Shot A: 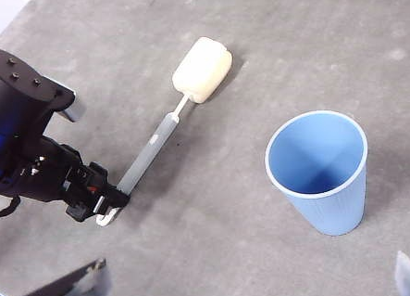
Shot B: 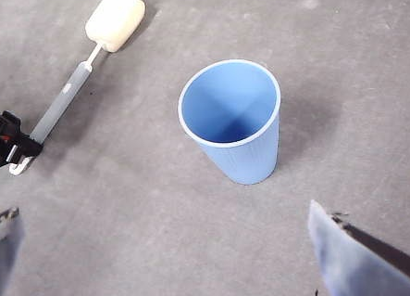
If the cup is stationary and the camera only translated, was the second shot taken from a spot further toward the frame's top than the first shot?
no
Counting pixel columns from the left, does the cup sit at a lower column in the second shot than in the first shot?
yes
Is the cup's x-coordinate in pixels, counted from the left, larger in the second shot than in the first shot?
no
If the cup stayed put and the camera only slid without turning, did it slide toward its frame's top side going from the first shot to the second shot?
no
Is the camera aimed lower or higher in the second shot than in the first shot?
lower
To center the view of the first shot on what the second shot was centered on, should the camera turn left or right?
right
